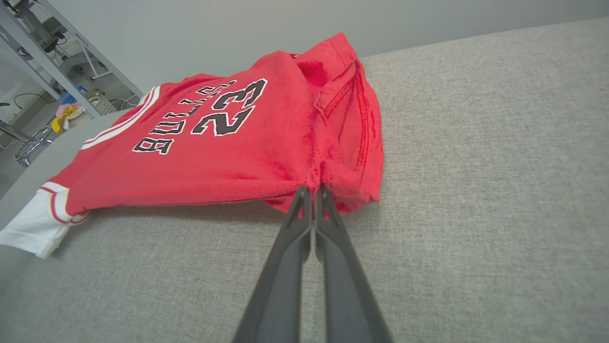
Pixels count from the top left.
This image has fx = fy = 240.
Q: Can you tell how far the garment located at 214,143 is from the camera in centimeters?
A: Approx. 22.4 cm.
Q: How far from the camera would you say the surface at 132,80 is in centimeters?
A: Approx. 67.7 cm.
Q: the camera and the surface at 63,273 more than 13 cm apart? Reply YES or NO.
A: YES.
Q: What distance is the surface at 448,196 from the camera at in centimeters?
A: Approx. 13.7 cm.
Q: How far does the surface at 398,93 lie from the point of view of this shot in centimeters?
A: Approx. 20.2 cm.
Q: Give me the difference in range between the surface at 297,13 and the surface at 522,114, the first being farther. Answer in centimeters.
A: Approx. 27.2 cm.
